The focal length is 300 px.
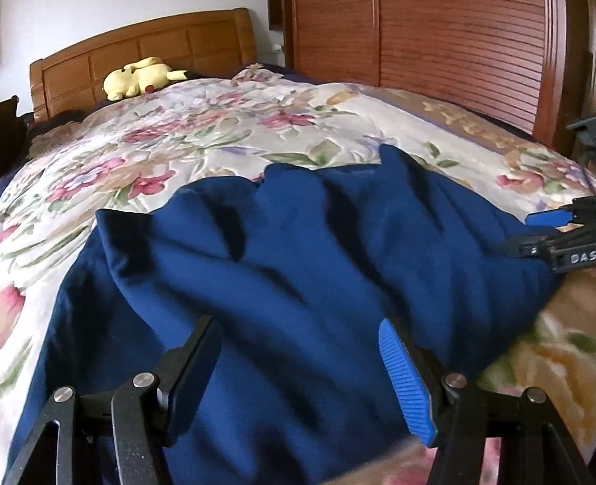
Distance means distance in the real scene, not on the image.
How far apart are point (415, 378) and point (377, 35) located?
1.201m

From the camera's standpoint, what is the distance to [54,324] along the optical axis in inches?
6.10

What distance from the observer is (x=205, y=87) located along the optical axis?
4.095 ft

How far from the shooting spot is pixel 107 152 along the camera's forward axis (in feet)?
2.160

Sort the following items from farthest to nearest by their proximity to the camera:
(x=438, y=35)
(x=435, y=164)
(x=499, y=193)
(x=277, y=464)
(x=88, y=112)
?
1. (x=88, y=112)
2. (x=438, y=35)
3. (x=435, y=164)
4. (x=499, y=193)
5. (x=277, y=464)

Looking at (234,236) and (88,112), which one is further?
(88,112)

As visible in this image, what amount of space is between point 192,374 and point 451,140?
0.598 meters

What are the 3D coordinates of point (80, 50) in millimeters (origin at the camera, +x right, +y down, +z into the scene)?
(-1220, -1090, 1056)

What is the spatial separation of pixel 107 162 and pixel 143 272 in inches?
20.02

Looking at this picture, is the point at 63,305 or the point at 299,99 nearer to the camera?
the point at 63,305

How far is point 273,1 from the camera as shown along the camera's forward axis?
4.802 feet

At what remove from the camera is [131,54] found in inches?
49.23

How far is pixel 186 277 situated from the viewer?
236mm

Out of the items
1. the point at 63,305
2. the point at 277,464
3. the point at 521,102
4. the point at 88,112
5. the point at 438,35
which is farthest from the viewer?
the point at 88,112

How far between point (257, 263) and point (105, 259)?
0.508 feet

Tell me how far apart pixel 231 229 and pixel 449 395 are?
248 millimetres

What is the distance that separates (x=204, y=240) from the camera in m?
0.271

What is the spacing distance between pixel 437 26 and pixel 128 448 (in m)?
1.059

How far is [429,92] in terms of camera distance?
82.4 centimetres

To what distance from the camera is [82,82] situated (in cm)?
114.9

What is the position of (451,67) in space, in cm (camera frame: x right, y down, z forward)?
(46.8, -53.9, 70.2)

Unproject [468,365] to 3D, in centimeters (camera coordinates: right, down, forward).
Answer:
(10.6, 7.6, 15.1)
